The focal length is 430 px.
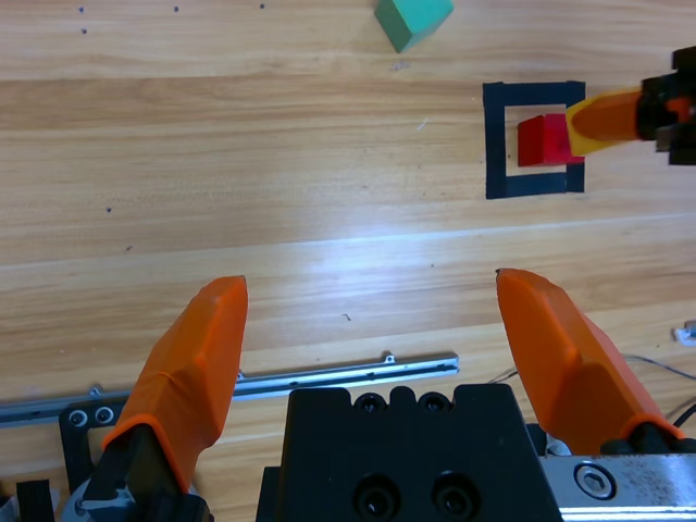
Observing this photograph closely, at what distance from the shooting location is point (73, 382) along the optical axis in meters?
0.353

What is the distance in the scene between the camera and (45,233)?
33.7cm

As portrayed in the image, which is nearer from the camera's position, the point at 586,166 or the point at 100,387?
the point at 100,387

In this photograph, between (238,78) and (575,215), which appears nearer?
(238,78)

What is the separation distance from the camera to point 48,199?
33.5 cm

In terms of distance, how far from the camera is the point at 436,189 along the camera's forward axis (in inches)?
15.17

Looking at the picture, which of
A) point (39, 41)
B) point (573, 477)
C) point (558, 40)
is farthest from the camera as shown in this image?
point (558, 40)

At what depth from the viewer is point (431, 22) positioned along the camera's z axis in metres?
0.327

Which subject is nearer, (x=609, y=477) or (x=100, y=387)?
(x=609, y=477)

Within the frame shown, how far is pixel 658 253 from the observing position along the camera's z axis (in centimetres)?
43.0

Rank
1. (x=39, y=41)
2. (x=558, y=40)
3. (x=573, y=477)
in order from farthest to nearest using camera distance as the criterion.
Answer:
1. (x=558, y=40)
2. (x=39, y=41)
3. (x=573, y=477)

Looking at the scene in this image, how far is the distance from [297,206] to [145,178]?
0.409ft

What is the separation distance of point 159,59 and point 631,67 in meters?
0.424

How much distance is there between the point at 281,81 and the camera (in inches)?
13.90

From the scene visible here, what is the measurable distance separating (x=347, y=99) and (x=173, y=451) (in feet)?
1.088

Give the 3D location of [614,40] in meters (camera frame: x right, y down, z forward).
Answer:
(0.250, -0.209, 0.395)

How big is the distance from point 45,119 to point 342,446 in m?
0.380

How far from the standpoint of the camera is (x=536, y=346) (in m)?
0.110

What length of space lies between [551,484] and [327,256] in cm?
31.7

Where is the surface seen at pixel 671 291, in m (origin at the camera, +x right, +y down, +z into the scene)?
(0.336, 0.029, 0.438)

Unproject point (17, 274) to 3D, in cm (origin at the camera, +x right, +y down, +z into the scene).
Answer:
(-26.2, 0.8, 33.7)

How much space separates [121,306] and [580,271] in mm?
423

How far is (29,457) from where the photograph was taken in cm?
35.6
